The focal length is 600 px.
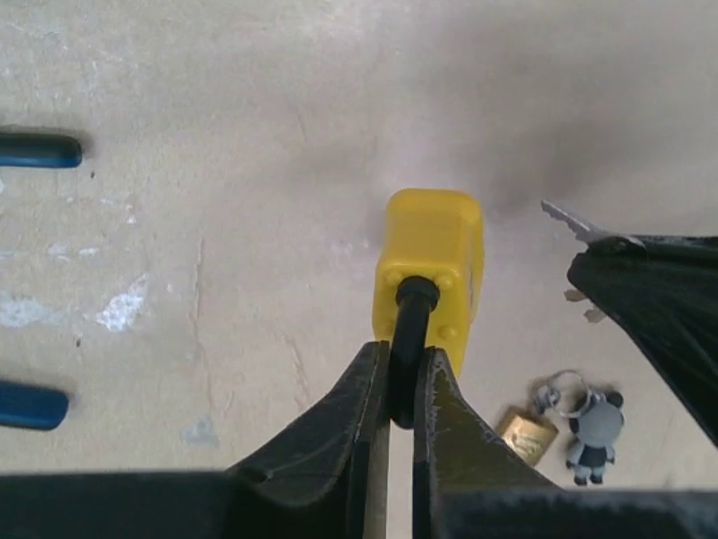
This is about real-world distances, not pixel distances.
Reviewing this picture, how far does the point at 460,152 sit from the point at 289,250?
84 mm

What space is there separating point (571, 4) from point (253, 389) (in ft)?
0.716

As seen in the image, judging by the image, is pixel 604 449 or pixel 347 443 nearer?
pixel 347 443

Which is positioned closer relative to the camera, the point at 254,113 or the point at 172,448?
the point at 254,113

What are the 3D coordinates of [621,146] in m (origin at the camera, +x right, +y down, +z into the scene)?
(0.121, -0.057, 0.262)

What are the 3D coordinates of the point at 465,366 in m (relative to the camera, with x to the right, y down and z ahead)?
(0.054, 0.048, 0.296)

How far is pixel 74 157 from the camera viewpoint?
0.725ft

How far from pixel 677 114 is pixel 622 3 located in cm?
5.9

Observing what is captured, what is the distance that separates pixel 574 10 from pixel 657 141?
0.075 m

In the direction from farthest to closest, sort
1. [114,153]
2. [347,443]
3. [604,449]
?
1. [604,449]
2. [114,153]
3. [347,443]

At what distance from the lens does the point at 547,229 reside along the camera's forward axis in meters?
0.273

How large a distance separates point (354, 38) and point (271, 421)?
0.177 m

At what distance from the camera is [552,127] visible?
0.254 metres

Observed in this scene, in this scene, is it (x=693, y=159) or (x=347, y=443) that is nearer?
(x=347, y=443)

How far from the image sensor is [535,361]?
0.302 meters

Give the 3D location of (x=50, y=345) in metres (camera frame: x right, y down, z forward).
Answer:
(-0.124, 0.031, 0.261)

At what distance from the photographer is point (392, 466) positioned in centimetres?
12.6

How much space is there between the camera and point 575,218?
10.40 inches

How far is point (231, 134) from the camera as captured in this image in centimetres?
23.7

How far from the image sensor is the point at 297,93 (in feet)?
0.770

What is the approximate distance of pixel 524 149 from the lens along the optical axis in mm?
256

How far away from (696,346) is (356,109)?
0.500ft

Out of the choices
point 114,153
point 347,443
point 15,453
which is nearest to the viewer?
point 347,443
